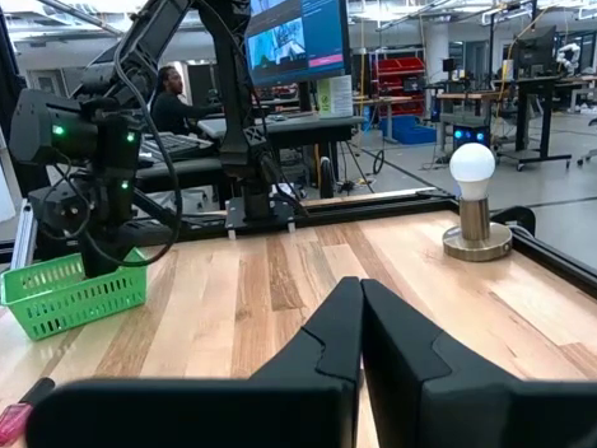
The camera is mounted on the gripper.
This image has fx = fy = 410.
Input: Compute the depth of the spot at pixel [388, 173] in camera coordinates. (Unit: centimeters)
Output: Close to 422.3 centimeters.
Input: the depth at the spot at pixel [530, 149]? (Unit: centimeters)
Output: It's 458.0 centimeters away.
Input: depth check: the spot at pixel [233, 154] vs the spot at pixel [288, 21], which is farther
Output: The spot at pixel [288, 21] is deeper.
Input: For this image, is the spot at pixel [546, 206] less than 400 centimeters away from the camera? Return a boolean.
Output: True
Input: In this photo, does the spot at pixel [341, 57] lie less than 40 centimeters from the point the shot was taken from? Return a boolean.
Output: False
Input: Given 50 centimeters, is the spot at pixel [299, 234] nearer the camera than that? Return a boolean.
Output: False
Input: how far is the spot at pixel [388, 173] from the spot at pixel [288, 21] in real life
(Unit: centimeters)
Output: That's roughly 320.8 centimeters.
